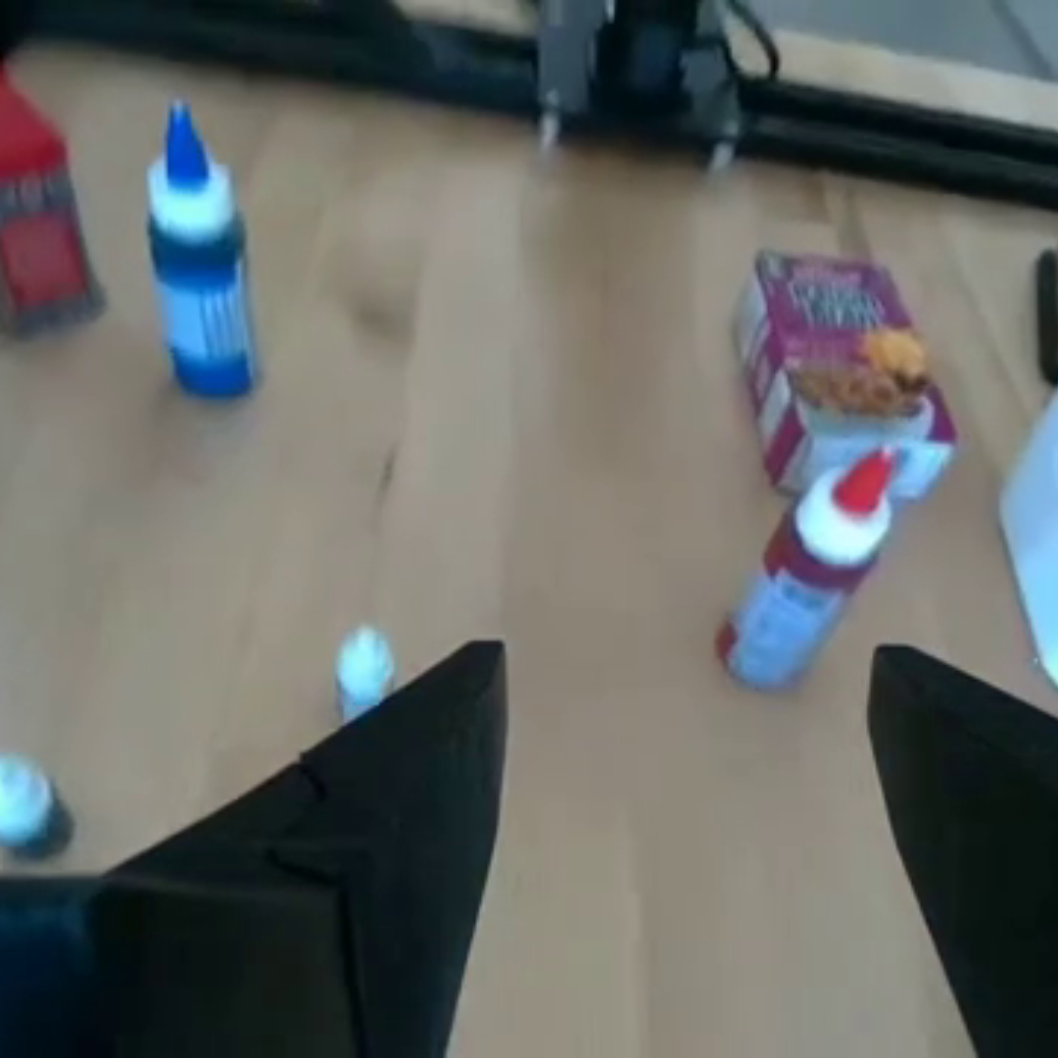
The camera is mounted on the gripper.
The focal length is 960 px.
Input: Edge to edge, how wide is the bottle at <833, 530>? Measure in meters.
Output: 0.032 meters
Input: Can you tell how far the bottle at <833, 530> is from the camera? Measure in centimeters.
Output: 30.1 centimeters
